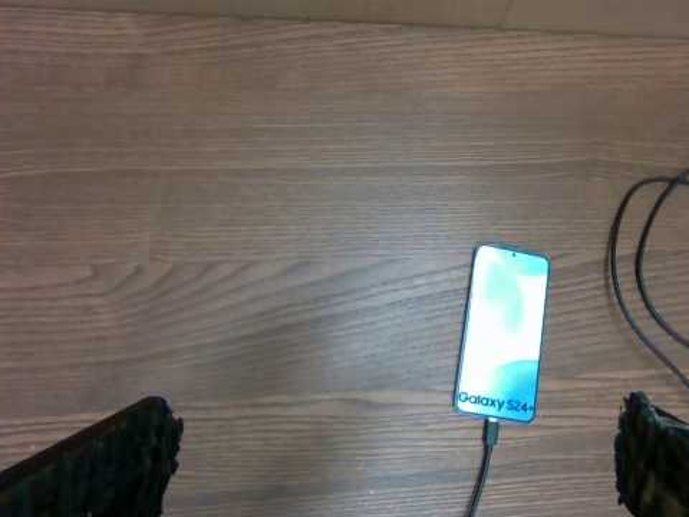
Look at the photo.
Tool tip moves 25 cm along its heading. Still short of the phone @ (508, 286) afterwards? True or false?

True.

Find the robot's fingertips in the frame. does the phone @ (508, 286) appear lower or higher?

Higher.

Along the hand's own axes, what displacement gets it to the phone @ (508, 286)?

10.1 cm to the right, 14.7 cm down, 31.8 cm forward.

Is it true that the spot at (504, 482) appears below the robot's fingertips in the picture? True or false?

True.

